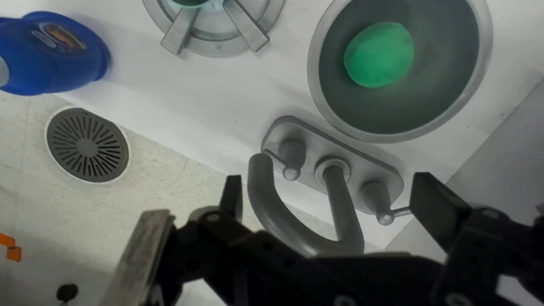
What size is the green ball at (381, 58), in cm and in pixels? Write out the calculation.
Physical size ≈ 6.0 cm
Edges: (365, 28), (394, 82)
Size in pixels = √((394 - 365)² + (82 - 28)²) = 61 px
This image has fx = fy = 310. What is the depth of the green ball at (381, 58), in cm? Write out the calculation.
Distance = focal length · physical size / size in pixels = 310 · 6.0 / 61 = 30.5 cm
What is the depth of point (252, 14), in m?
0.294
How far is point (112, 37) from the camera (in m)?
0.315
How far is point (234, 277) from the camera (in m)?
0.097
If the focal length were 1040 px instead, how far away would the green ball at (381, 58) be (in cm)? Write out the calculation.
Distance = focal length · physical size / size in pixels = 1040 · 6.0 / 61 = 102.3 cm
